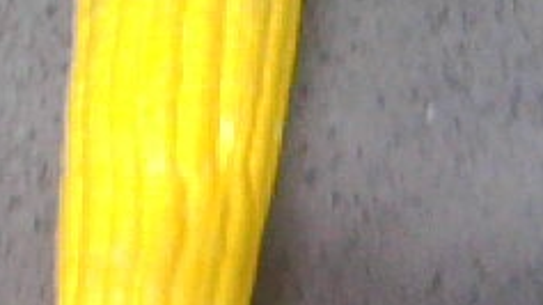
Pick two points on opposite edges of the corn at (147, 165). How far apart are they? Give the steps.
True span ≈ 4.5 cm
Endpoints: (64, 155), (273, 180)
Span in the image = sqrt((273 - 64)^2 + (180 - 155)^2) = 210 px
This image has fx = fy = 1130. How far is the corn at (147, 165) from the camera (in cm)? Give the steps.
Depth = focal length * true span / span in the image = 1130 * 4.5 / 210 = 24.2 cm
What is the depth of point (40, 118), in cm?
27.3
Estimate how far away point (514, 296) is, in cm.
27.3
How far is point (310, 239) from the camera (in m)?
0.272
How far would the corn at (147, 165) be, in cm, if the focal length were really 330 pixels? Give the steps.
Depth = focal length * true span / span in the image = 330 * 4.5 / 210 = 7.1 cm
